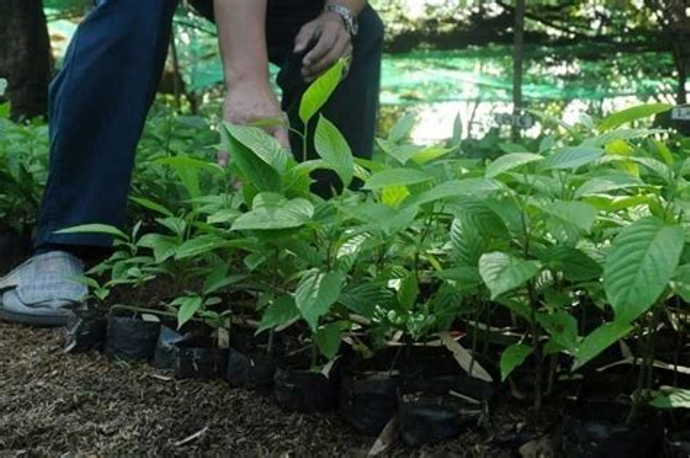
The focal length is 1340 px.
the green leaf located at (641, 266) width (cm) = 9
length (the green leaf located at (641, 266)) (cm) = 14
